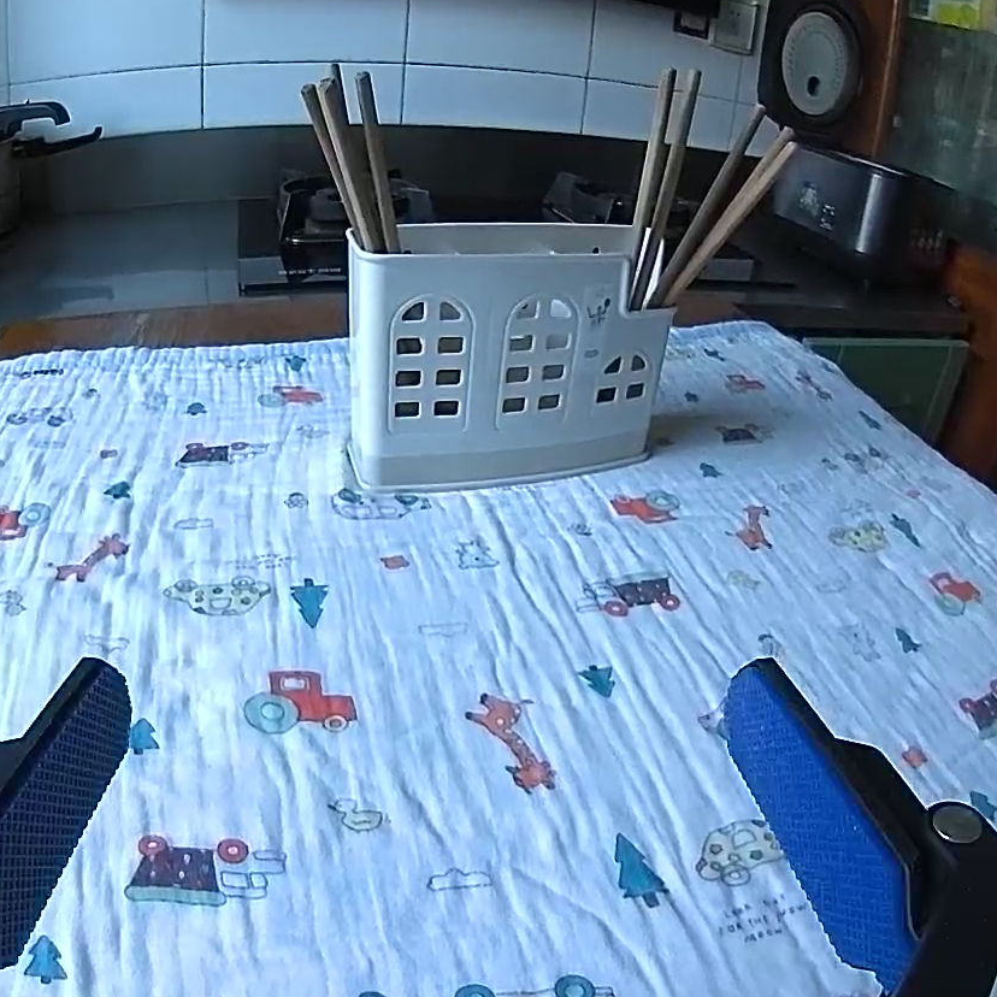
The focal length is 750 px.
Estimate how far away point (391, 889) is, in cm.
22.6
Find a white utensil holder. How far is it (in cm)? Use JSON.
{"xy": [503, 360], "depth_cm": 40.6}
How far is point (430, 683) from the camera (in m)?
0.31
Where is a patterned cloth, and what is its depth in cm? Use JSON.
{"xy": [430, 914], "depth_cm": 21.8}
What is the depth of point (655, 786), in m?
0.26
